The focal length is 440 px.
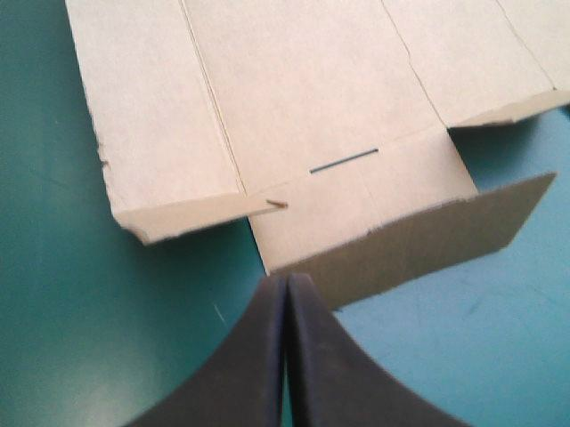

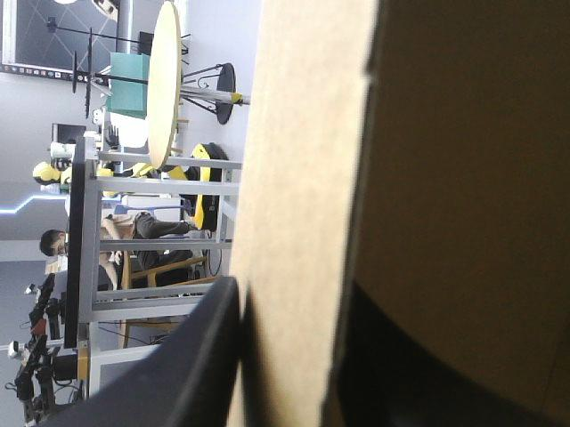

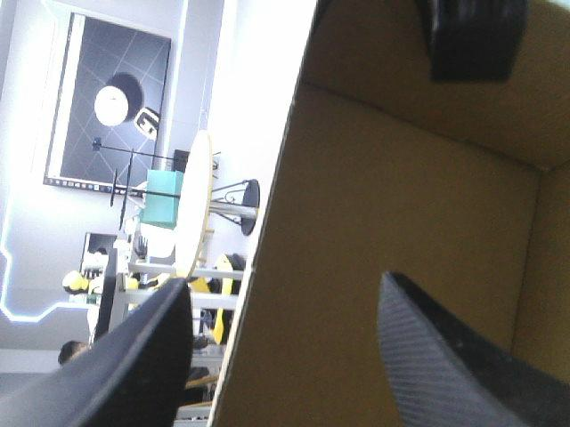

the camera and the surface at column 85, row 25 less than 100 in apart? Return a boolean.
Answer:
False
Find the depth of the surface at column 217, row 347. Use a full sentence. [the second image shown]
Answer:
Relative to the camera, the surface at column 217, row 347 sits at a depth of 3.4 in.
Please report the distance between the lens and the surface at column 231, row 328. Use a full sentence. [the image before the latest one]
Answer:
The distance from the camera to the surface at column 231, row 328 is 3.9 in.
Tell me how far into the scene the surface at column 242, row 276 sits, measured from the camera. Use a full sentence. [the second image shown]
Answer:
The camera is separated from the surface at column 242, row 276 by 4.7 in.
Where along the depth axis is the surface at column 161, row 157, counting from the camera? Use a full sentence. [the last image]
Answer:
The range from the camera to the surface at column 161, row 157 is 207.9 in.
